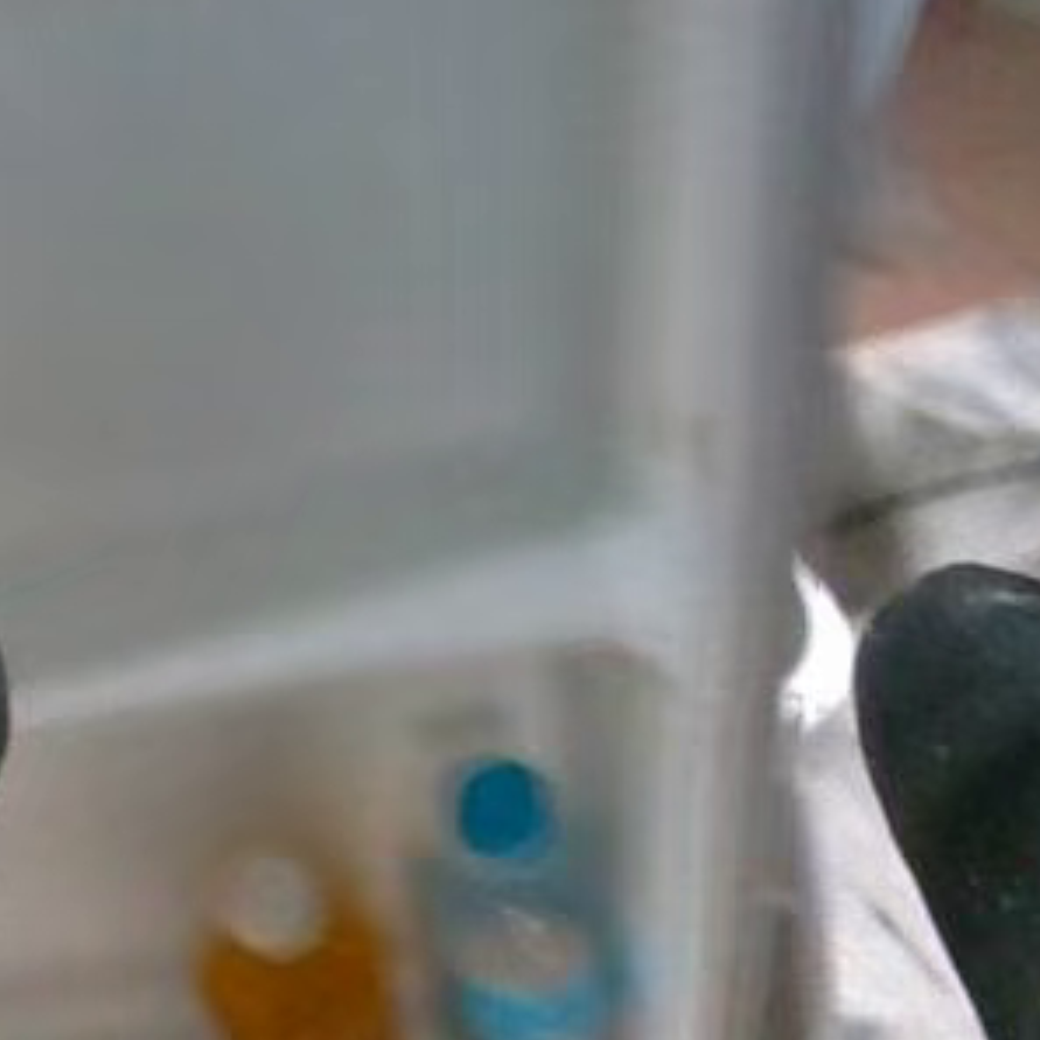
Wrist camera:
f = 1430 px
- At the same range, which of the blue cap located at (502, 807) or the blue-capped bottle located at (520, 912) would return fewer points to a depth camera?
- the blue cap
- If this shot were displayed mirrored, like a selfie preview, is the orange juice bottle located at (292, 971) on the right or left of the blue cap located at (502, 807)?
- right
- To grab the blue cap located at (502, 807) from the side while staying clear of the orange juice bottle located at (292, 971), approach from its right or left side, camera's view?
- right
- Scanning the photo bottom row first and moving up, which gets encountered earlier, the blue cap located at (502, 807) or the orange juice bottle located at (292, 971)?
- the orange juice bottle
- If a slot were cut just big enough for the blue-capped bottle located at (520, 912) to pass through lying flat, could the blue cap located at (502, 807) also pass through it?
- yes
